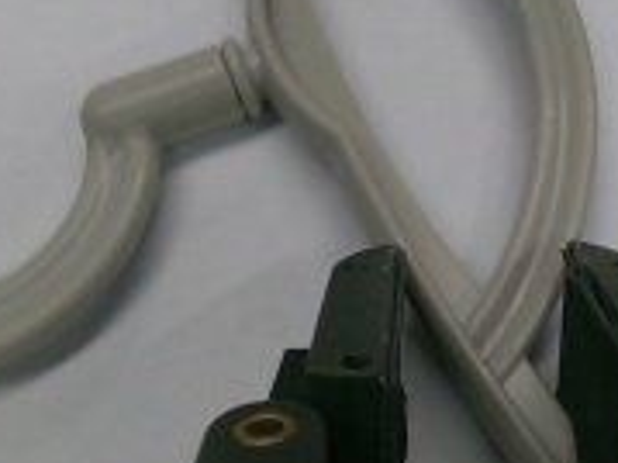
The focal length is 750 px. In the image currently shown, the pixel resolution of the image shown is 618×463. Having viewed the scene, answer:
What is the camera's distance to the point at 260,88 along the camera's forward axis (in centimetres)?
12.2

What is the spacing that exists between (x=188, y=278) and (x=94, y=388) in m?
0.02

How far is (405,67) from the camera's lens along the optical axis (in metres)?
0.13

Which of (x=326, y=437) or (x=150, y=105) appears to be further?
(x=150, y=105)

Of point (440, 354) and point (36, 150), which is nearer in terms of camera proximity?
point (440, 354)

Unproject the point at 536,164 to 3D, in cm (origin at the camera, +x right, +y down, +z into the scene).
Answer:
(3.1, -0.9, 10.0)

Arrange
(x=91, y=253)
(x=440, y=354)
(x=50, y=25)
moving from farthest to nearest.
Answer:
1. (x=50, y=25)
2. (x=91, y=253)
3. (x=440, y=354)

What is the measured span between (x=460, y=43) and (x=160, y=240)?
0.06m

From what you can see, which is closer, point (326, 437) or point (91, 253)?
point (326, 437)

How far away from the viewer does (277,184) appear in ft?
0.40

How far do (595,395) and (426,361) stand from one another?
0.91 inches

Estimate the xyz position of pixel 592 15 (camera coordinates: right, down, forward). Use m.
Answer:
(0.049, -0.038, 0.127)

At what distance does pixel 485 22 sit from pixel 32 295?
8.6cm

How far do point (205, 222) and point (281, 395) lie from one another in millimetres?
49

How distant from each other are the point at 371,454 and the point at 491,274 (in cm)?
3.4

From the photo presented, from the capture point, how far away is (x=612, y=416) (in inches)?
2.95

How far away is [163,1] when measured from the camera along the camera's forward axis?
141mm

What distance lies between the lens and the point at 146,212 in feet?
0.40

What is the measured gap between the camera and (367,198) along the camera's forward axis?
99 millimetres

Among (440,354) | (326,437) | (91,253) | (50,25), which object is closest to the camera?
(326,437)

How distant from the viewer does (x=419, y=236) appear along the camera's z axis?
3.80 inches

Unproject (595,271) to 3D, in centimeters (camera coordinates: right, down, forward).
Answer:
(3.3, 0.5, 8.4)

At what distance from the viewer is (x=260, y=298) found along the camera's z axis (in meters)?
0.10
